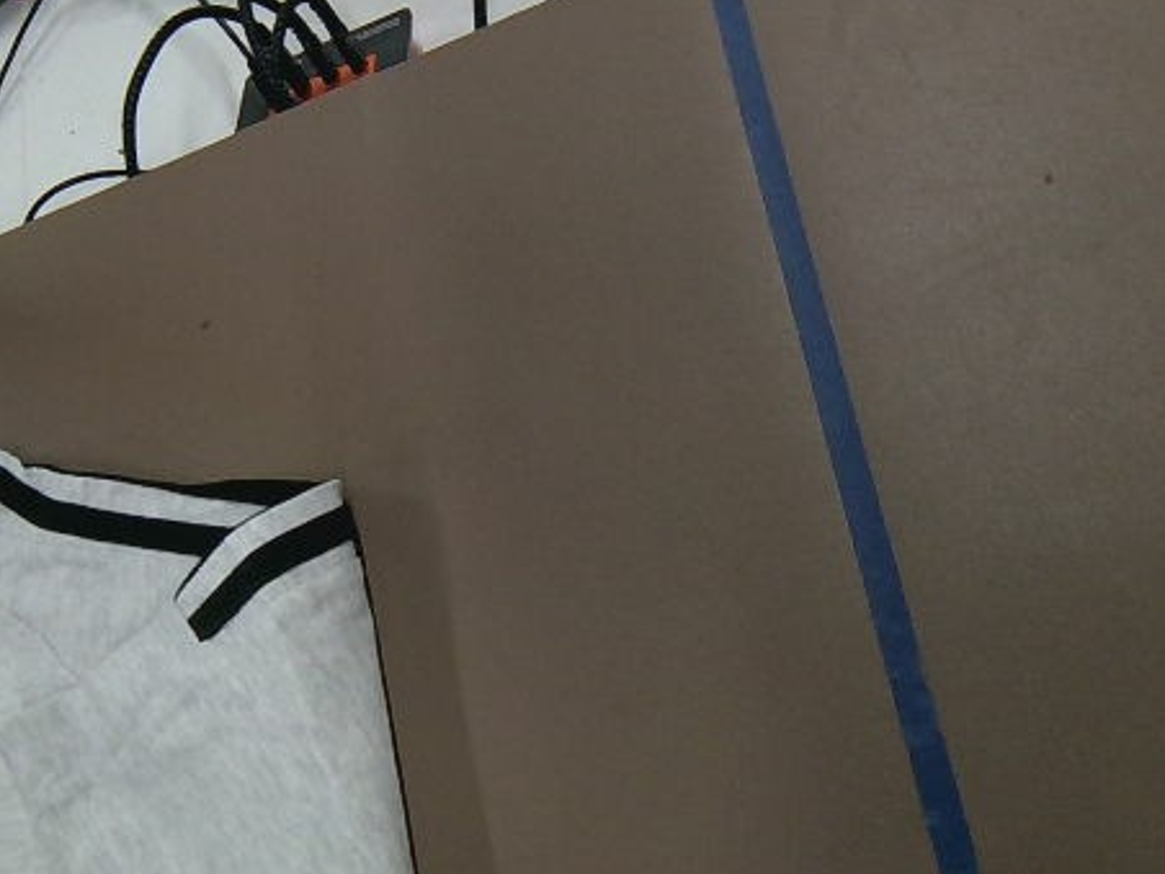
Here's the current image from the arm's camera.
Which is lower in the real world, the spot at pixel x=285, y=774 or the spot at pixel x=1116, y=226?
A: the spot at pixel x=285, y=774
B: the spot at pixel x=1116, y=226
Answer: B
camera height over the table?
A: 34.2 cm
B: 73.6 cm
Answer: A
